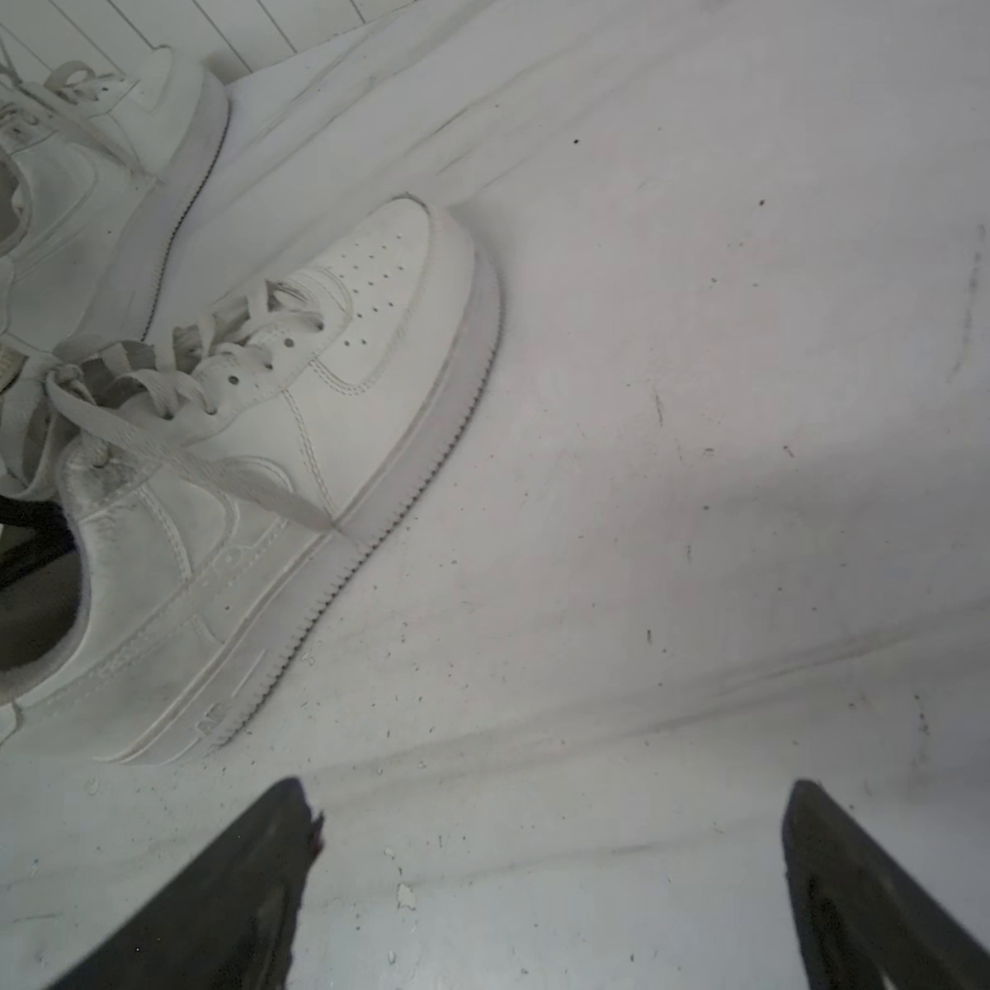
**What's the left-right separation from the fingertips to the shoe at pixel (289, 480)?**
About 0.109m to the left, I think.

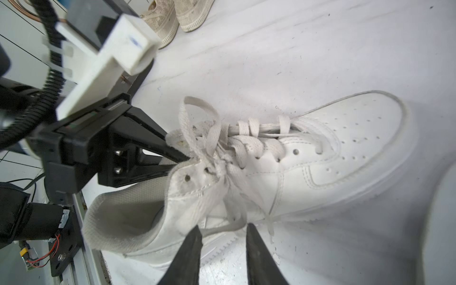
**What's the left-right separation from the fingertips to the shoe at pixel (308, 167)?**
About 0.063m to the right, I think.

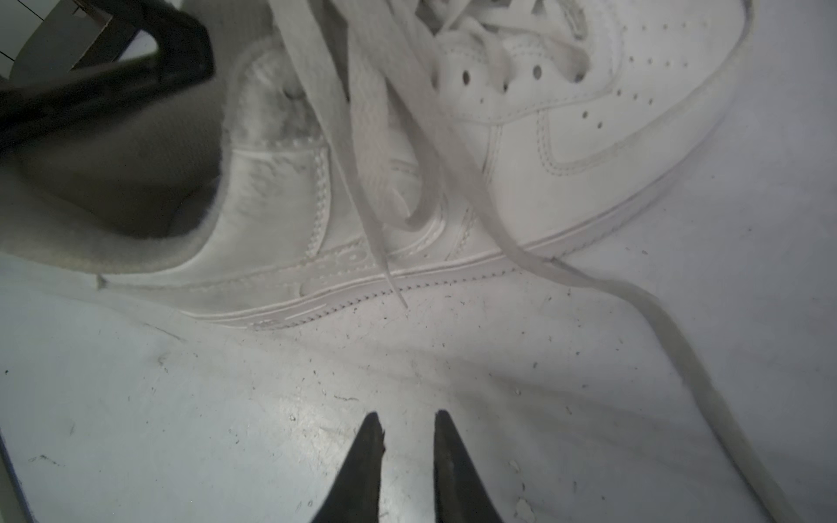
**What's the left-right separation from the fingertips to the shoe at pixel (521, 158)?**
About 0.038m to the right, I think.

